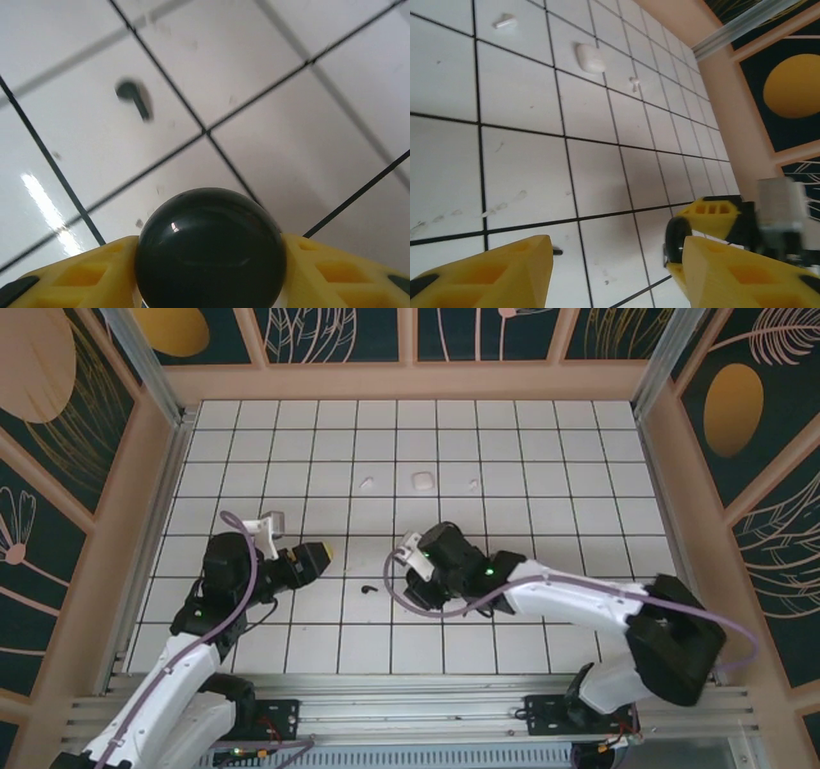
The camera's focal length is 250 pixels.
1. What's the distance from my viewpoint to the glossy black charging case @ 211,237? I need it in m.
About 0.074 m.
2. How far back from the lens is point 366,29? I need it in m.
About 0.206 m.
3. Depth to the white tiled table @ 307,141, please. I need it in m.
About 0.186 m.
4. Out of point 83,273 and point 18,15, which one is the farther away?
Point 18,15.
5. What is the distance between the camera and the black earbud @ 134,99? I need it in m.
About 0.178 m.
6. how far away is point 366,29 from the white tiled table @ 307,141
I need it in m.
About 0.111 m.
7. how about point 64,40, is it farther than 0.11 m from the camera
Yes.
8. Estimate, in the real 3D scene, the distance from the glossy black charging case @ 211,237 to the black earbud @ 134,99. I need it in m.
About 0.133 m.
